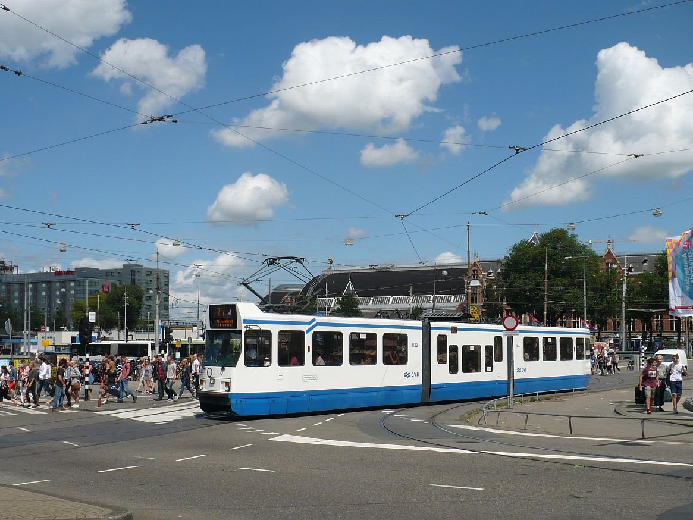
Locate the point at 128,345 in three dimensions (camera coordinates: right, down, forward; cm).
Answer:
(-1879, 740, 6343)

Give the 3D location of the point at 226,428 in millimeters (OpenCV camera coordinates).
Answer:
(-2736, 3840, 16773)

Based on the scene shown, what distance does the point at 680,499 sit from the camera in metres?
8.22

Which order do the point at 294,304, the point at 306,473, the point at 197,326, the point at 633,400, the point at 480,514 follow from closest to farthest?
the point at 480,514 < the point at 306,473 < the point at 294,304 < the point at 633,400 < the point at 197,326

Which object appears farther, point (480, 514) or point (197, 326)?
point (197, 326)

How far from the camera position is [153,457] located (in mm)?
12235

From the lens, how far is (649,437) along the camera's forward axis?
1462cm

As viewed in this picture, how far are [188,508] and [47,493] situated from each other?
2088mm

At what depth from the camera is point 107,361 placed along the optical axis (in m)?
25.4

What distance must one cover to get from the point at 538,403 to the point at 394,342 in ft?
20.0

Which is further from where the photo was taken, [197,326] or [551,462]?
[197,326]

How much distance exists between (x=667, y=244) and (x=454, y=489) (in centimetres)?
1774

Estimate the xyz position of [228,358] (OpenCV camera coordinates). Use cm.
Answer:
(-296, 247, 1845)

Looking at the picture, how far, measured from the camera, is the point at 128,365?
1148 inches

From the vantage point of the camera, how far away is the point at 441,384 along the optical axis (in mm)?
24069

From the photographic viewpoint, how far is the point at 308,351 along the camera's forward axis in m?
19.8

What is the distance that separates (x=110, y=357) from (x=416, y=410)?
13.9m

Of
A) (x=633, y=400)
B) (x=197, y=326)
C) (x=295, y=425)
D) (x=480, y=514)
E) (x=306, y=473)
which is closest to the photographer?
(x=480, y=514)

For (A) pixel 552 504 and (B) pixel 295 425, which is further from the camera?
(B) pixel 295 425

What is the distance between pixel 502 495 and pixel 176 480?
170 inches

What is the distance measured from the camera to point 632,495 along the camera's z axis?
8.52 meters

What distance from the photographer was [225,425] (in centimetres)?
1760

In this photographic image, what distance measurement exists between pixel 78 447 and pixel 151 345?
5251cm
